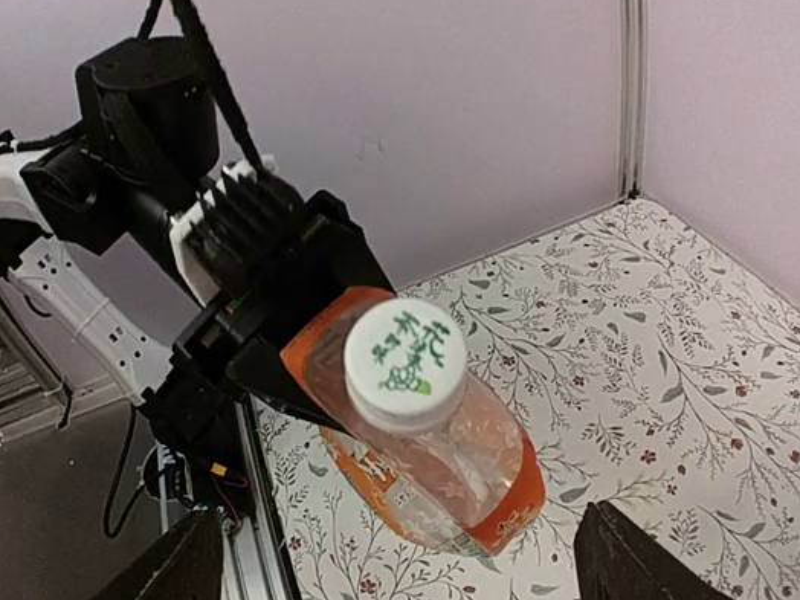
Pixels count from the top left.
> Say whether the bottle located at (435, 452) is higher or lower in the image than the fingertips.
Higher
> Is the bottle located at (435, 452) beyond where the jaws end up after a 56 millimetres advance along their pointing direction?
Nope
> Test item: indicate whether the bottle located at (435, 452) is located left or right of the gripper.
right
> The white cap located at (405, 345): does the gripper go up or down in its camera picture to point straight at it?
up
